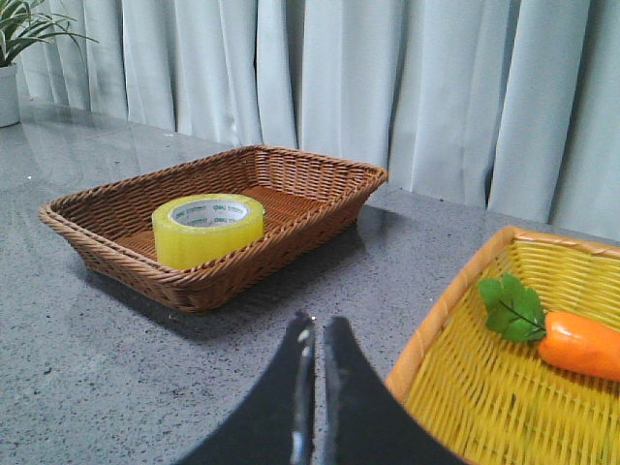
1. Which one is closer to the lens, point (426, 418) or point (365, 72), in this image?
Point (426, 418) is closest.
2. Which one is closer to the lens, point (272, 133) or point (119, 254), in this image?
Point (119, 254) is closest.
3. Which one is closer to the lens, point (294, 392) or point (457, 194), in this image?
Point (294, 392) is closest.
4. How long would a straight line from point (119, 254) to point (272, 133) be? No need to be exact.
52 centimeters or so.
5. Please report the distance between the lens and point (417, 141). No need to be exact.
Maybe 68 centimeters.
